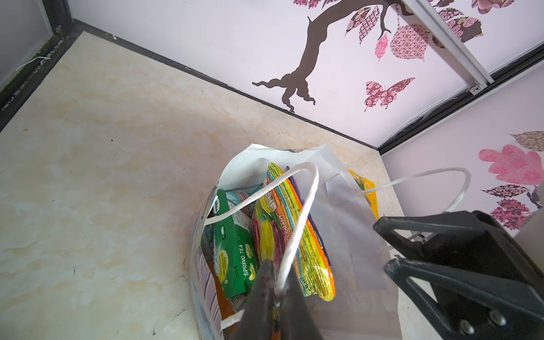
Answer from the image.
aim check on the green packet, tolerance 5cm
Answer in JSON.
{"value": false}
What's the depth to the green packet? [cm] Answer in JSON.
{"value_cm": 20.4}
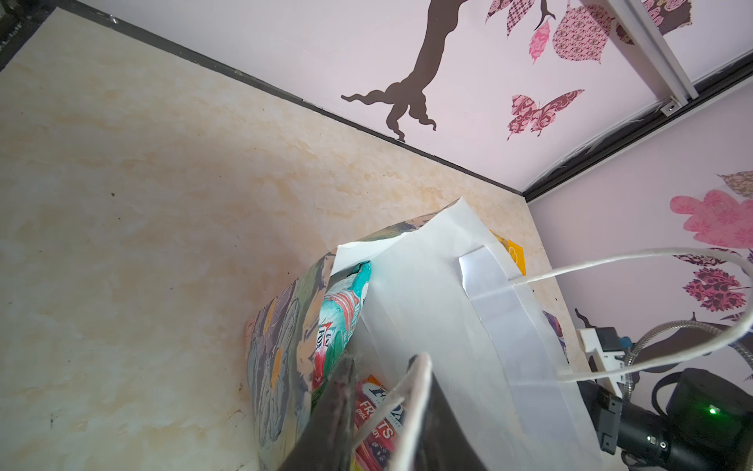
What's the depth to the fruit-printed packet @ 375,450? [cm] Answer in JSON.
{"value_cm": 23.0}
